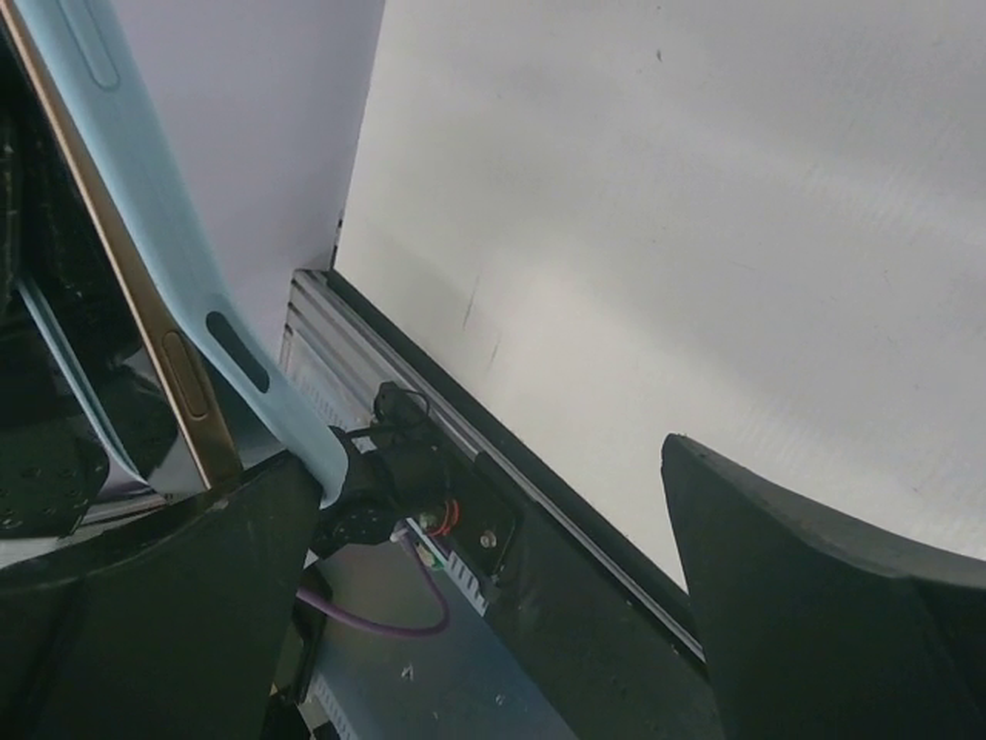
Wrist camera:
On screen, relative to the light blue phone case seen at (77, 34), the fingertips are lower.
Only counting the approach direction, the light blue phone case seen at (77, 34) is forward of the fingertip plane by 0.009 m.
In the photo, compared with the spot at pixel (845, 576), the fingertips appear higher.
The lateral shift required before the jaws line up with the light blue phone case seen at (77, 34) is 0.057 m left.
